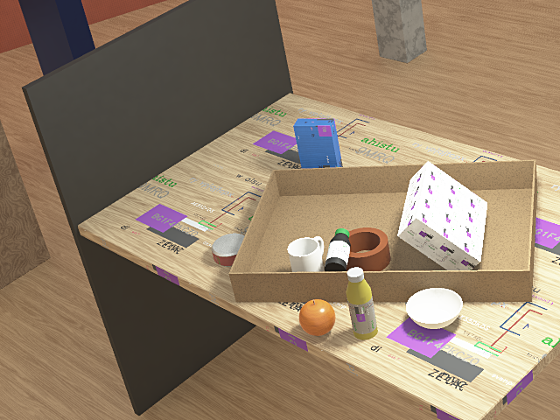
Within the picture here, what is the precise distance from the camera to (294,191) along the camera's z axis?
8.251ft

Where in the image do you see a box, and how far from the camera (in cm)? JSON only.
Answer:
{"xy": [318, 143], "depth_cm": 245.9}

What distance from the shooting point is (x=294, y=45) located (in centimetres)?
480.6

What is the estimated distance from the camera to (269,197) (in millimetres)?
2449

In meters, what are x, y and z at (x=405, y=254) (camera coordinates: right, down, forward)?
(0.265, 0.093, 2.248)

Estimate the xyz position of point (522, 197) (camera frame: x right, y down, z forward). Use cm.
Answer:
(53.4, -2.8, 234.5)

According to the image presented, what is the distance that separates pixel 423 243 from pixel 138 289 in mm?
956

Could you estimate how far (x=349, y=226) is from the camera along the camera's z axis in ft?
7.788

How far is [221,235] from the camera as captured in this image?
8.008ft

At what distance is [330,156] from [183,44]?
50.2 cm

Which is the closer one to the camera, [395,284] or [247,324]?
[395,284]

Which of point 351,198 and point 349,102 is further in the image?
point 349,102

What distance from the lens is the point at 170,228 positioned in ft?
8.222

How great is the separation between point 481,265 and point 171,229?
0.745 m

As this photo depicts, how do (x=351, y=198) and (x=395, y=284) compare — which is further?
(x=351, y=198)

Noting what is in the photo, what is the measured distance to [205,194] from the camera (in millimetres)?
2607

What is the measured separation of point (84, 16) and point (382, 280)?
217.8 centimetres

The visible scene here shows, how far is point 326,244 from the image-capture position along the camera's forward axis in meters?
2.330
